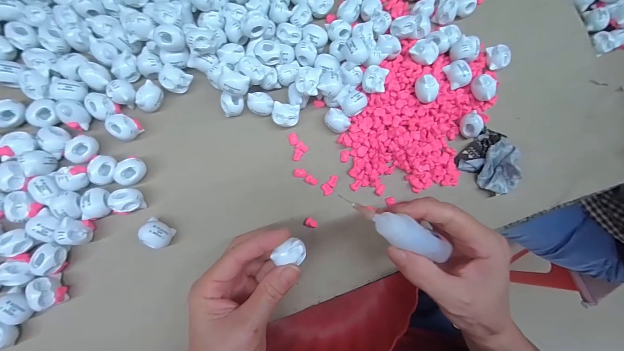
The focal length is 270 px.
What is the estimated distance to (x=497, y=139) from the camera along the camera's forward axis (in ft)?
0.90

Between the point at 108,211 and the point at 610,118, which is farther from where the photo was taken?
the point at 610,118

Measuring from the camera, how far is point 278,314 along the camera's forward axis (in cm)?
24.4

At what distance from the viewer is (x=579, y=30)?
0.32m

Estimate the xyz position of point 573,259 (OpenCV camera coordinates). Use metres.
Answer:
(0.491, 0.158, 0.504)

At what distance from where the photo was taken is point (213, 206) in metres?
0.26

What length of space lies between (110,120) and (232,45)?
0.418 ft

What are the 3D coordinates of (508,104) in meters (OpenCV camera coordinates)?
(0.279, -0.101, 0.380)

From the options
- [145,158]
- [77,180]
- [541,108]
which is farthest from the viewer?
[541,108]

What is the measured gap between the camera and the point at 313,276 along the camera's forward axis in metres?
0.26

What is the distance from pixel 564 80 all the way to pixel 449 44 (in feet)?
0.61

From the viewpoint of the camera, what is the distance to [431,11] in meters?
0.29

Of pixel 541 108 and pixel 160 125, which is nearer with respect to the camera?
pixel 160 125

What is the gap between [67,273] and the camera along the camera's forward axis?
0.763 ft

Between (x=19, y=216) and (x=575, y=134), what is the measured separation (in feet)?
1.84

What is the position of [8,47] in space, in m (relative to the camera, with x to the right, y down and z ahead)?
(-0.265, -0.112, 0.235)

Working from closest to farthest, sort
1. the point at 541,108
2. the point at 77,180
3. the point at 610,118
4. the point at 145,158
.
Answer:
the point at 77,180 < the point at 145,158 < the point at 610,118 < the point at 541,108

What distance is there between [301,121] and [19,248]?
0.26m

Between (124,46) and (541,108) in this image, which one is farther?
(541,108)

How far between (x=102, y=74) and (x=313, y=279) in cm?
26.9

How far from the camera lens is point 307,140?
27.4 cm

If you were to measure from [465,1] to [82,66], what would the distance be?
15.07 inches

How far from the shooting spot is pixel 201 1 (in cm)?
24.2
